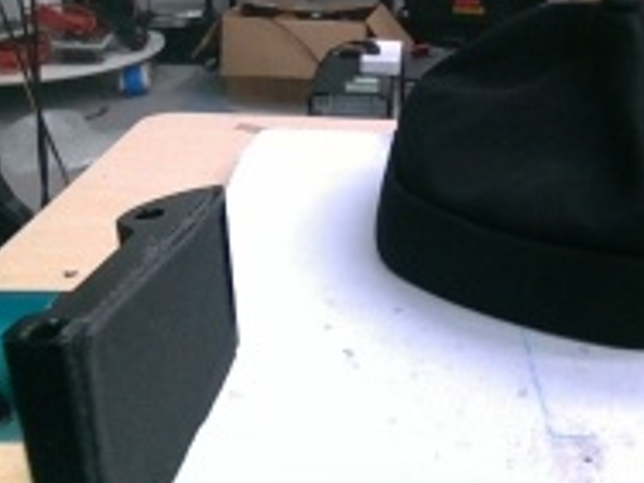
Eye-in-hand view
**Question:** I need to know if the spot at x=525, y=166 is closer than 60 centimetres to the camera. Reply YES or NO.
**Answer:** YES

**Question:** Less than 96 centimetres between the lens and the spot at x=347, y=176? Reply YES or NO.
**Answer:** YES

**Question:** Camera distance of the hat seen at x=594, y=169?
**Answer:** 25.7 centimetres

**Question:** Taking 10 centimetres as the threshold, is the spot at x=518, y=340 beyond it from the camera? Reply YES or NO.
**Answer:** YES

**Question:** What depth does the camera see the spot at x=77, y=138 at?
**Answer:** 232.6 centimetres

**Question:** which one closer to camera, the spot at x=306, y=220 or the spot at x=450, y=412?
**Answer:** the spot at x=450, y=412

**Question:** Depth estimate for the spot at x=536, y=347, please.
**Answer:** 25.4 centimetres

